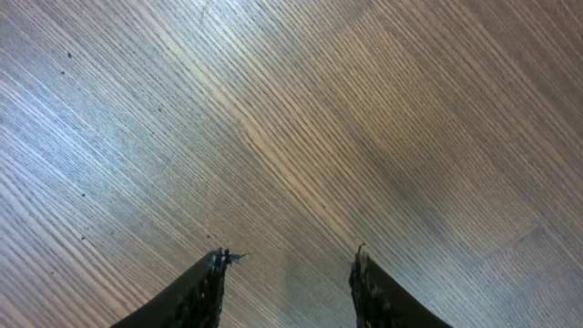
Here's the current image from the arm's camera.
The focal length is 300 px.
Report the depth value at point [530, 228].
17.7 cm
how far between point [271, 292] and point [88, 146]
14.5 cm
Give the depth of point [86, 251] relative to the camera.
19.1 cm
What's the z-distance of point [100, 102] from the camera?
17.0 cm
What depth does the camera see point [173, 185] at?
17.9 cm
